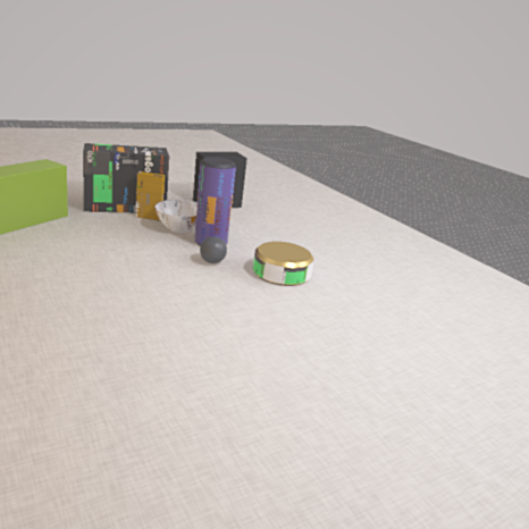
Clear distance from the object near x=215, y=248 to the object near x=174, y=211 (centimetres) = 7 centimeters
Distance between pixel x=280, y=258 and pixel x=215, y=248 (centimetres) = 10 centimeters
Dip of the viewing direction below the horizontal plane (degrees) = 24 degrees
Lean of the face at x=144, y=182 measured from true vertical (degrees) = 0 degrees
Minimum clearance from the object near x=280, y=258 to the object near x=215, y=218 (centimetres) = 7 centimeters
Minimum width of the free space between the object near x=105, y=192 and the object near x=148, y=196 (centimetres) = 1 centimeter
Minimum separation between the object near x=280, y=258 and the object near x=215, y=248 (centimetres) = 4 centimeters
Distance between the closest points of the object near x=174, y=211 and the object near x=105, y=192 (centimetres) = 3 centimeters
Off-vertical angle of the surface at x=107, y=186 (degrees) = 0 degrees
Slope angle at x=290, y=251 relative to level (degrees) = 0 degrees
